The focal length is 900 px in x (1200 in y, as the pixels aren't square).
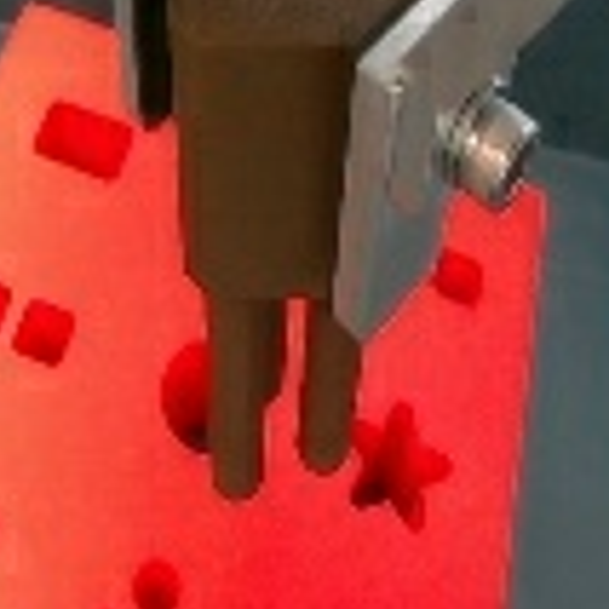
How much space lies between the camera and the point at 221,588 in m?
0.284

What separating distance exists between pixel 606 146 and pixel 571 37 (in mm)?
51

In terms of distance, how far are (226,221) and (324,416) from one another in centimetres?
5.6

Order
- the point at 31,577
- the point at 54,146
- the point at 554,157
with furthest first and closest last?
the point at 554,157, the point at 54,146, the point at 31,577

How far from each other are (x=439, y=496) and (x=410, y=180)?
7.82 inches

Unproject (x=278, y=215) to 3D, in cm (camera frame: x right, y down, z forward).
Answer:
(-0.4, -1.0, 13.7)

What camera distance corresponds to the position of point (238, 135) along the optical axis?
0.419 ft

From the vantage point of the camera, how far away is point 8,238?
329mm

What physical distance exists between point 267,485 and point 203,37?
0.642 feet

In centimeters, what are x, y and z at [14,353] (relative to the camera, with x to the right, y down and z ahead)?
(-10.2, 1.3, 30.8)

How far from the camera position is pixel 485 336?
0.343 meters

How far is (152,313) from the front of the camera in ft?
1.065

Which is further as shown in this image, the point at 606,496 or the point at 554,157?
the point at 554,157

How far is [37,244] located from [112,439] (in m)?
0.069

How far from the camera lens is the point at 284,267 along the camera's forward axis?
14.4 centimetres

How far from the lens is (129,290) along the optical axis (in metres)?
0.328

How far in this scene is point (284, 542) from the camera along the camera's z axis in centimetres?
29.4

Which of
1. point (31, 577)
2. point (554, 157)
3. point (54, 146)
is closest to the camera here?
point (31, 577)

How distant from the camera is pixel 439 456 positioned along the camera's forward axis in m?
0.320

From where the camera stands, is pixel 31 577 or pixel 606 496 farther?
pixel 606 496

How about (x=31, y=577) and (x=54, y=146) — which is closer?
(x=31, y=577)

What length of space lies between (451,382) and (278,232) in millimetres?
203

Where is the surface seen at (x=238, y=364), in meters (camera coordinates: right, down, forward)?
(-0.012, 0.008, 0.164)
